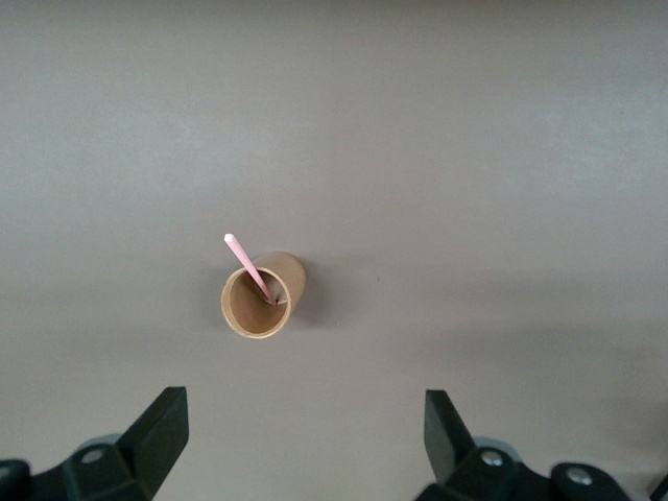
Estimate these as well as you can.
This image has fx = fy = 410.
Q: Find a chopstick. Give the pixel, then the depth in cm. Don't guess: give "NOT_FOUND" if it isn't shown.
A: (241, 258), 41.1 cm
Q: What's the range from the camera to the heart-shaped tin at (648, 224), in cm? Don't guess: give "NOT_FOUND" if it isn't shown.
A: NOT_FOUND
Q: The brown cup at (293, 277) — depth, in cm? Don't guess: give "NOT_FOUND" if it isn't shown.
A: approximately 51.2 cm
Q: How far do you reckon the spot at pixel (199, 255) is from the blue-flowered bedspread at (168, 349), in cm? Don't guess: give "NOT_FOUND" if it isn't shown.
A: NOT_FOUND
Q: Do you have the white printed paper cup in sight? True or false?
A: false
